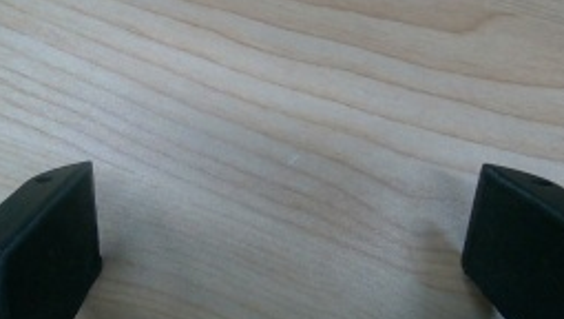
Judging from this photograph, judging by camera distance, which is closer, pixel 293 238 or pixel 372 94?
pixel 293 238

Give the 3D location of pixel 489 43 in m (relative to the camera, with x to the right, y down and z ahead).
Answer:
(0.056, -0.032, 0.138)

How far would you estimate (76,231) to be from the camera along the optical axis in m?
0.08

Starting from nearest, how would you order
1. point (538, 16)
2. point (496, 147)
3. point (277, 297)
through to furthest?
point (277, 297) → point (496, 147) → point (538, 16)

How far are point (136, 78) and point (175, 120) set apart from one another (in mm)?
17

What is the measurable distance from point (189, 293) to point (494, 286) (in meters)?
0.06

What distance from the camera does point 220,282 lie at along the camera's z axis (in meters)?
0.10

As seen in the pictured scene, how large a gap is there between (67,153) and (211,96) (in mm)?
39

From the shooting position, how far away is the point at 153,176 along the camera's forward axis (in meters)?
0.11

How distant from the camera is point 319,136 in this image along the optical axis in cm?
12.0

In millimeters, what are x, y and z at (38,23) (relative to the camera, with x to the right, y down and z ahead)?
(-69, -39, 131)

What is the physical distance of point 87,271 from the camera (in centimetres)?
9.2

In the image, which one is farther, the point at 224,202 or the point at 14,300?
the point at 224,202

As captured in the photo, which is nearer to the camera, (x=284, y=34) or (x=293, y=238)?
(x=293, y=238)

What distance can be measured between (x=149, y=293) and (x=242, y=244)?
0.02m

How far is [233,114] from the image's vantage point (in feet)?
0.40

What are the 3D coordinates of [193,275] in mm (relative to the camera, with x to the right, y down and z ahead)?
(-19, 25, 101)

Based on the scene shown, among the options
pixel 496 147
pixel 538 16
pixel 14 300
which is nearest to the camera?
pixel 14 300

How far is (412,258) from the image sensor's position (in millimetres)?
107

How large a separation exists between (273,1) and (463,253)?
8.5cm

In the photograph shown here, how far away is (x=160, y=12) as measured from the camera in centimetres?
13.6

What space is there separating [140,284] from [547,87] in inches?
4.46

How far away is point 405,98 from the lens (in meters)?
0.13
